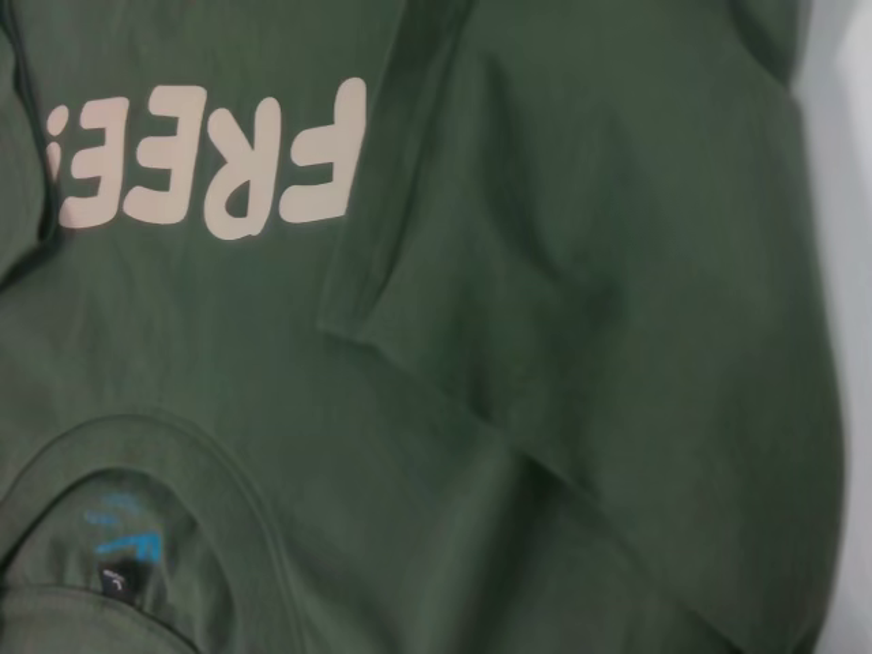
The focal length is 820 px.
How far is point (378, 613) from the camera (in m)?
0.239
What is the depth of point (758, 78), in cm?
19.5
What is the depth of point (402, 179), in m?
0.256
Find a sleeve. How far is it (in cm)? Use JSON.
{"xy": [577, 248], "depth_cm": 21.1}
